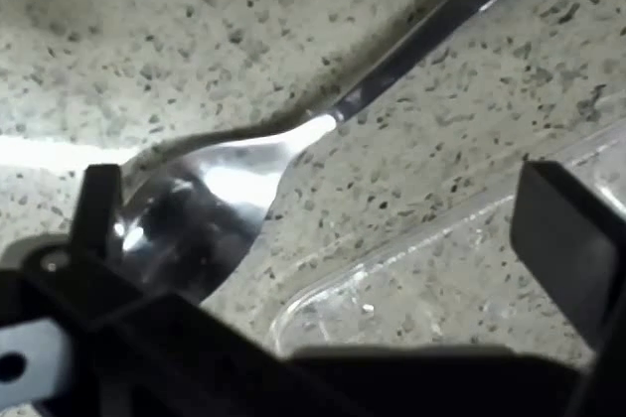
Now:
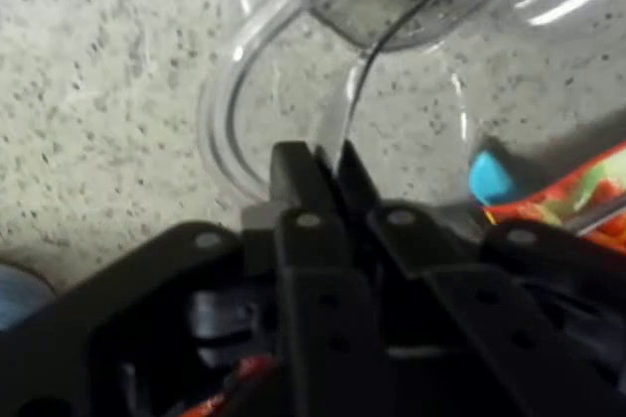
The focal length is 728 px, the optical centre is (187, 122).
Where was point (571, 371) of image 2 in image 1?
on the gripper
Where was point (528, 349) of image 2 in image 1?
on the gripper
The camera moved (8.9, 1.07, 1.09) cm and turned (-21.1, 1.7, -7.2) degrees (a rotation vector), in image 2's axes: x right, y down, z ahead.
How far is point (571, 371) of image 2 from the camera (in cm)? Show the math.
In image 1: it moves with the camera, so can't triangulate
Depth by eye ≈ 8.4 cm
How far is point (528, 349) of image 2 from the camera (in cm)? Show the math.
In image 1: it moves with the camera, so can't triangulate
Depth by eye ≈ 8.9 cm
